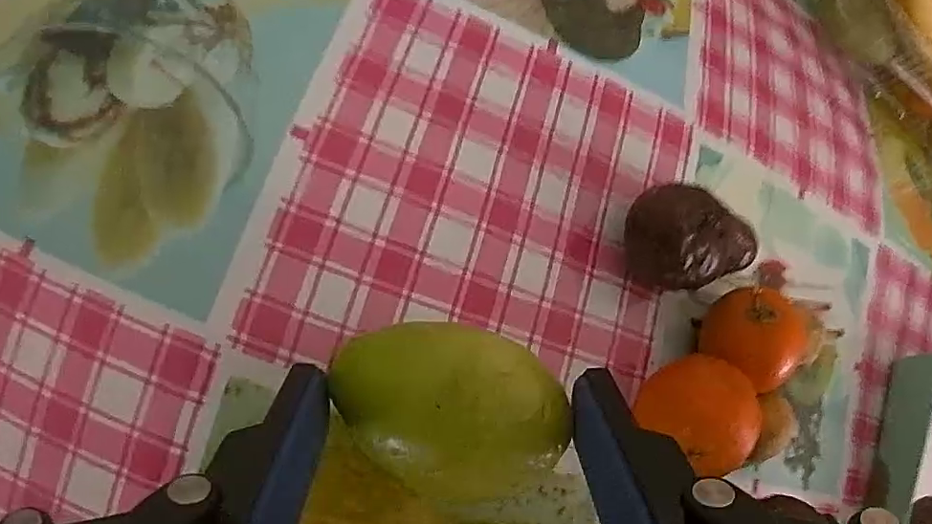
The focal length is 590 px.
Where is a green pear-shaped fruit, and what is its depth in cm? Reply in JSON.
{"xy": [454, 411], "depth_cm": 10.5}
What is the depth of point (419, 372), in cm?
10.9
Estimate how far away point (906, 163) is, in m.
0.26
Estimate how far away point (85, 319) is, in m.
0.13
